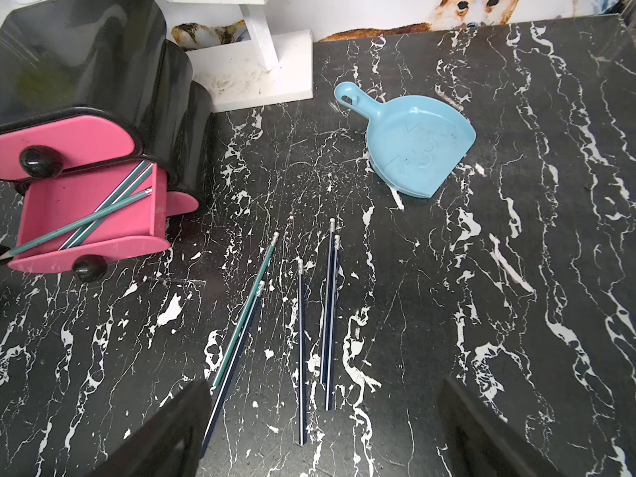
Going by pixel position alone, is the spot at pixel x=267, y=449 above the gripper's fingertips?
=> No.
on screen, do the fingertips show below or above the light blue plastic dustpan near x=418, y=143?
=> The fingertips appear below the light blue plastic dustpan near x=418, y=143 in the photo.
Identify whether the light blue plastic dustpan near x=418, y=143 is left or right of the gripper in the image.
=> Right, judging by the image.
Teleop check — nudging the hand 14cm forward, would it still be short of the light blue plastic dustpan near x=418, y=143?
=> Yes
